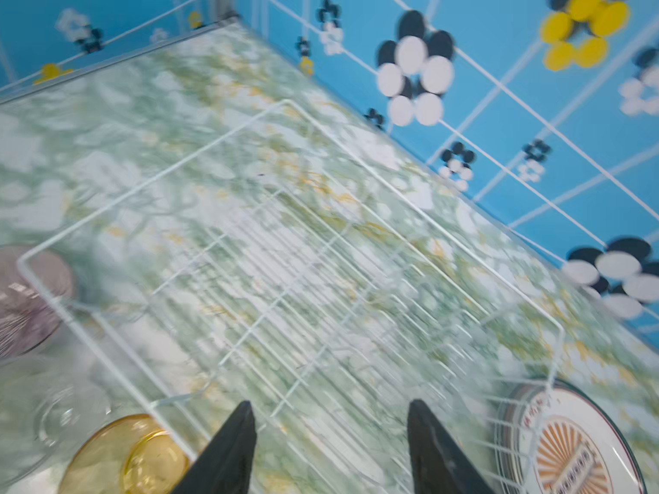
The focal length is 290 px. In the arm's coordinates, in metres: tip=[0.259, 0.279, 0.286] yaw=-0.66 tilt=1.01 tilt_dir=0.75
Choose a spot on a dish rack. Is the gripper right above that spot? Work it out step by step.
Dish rack: at (274, 293)
Going straight down, the gripper lands at: (266, 425)
Error right in the image ≈ -0.004 m
Error up in the image ≈ 0.147 m
Image right, in the arm's axes = (cos(yaw), sin(yaw)) = (cos(-0.66), sin(-0.66)) = (0.790, -0.613)
Image up, in the arm's axes = (-sin(yaw), cos(yaw)) = (0.613, 0.790)
Move = error right × image right + error up × image up = -0.004 × (0.790, -0.613) + 0.147 × (0.613, 0.790) = (0.087, 0.119) m
New position = tip + move = (0.259, 0.279) + (0.087, 0.119) = (0.346, 0.398) m
Distance to move = √(0.087² + 0.119²) = 0.147 m
Lined up (within 0.02 m)? 0.147 ≥ 0.02, so no
